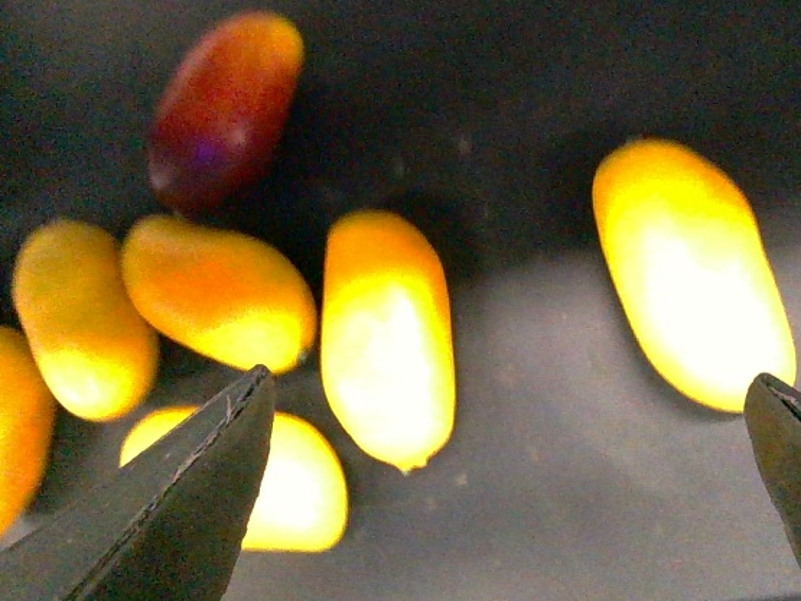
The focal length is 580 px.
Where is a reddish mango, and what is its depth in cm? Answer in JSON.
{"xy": [224, 87], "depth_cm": 29.9}
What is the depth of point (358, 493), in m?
0.269
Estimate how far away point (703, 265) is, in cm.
21.4
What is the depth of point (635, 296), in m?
0.225
